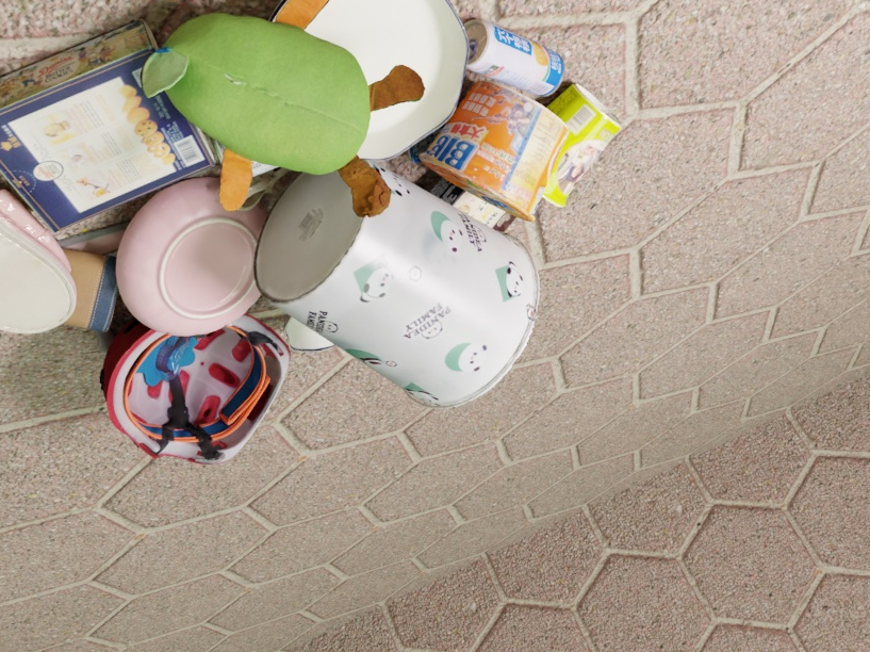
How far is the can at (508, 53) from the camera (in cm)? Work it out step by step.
Opposite edges: (468, 43), (561, 80)
Actual span ≈ 11.0 cm
Apparent span = √((561 − 468)² + (80 − 43)²) = 100 px
Focal length ≈ 980 px
Depth = focal length × actual span / apparent span = 980 × 11.0 / 100 = 107.8 cm
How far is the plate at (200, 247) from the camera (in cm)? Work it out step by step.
Opposite edges: (191, 178), (190, 335)
Actual span ≈ 17.6 cm
Apparent span = √((191 − 190)² + (335 − 178)²) = 157 px
Depth = focal length × actual span / apparent span = 980 × 17.6 / 157 = 109.9 cm
